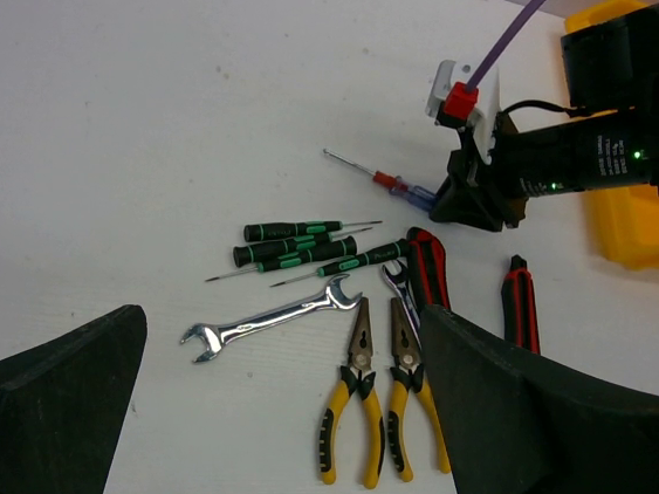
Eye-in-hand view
How far left or right should I steer the arm to line up with the pliers near 357,375? I need it in inches. Count right as positive.
2.3
How much more forward travel do the fingers need to be level with the stubby green screwdriver near 393,251? I need it in inches.
8.4
How far is the wrench near 331,299 from me, looking through this camera? I need it in inches.
16.9
how far do I still have to push forward to be even with the pliers near 357,375
I need it in inches.
3.9
You're trying to reach the blue-and-red screwdriver near 417,196. Move left or right?
right
How far is the blue-and-red screwdriver near 417,196 beyond where the jaws currently end, along the gripper axis? I need it in inches.
11.2
side-to-side offset of the wrench near 331,299 from fingertips
I need it in inches. Use signs: + is right.
1.4
